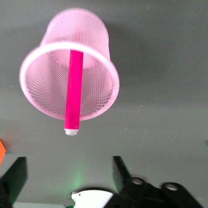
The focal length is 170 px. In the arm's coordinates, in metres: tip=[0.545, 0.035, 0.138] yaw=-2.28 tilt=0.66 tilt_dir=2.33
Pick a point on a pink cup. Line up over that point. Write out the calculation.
Pink cup: pixel (38, 92)
Where the gripper would land: (80, 83)
Gap right in the picture ≈ -0.038 m
Gap up in the picture ≈ 0.045 m, after correcting for the viewing angle (in raw pixels, the point is below the landing spot)
Picture right, in the arm's axes = (cos(yaw), sin(yaw)) = (cos(-2.28), sin(-2.28)) = (-0.651, -0.759)
Picture up, in the arm's axes = (-sin(yaw), cos(yaw)) = (0.759, -0.651)
Move = gap right × picture right + gap up × picture up = -0.038 × (-0.651, -0.759) + 0.045 × (0.759, -0.651) = (0.059, 0.000) m
Goal = tip + move = (0.545, 0.035) + (0.059, 0.000) = (0.604, 0.035) m
Length of the move = √(0.059² + 0.000²) = 0.059 m
Lined up before moving (within 0.02 m)? 0.059 ≥ 0.02, so no
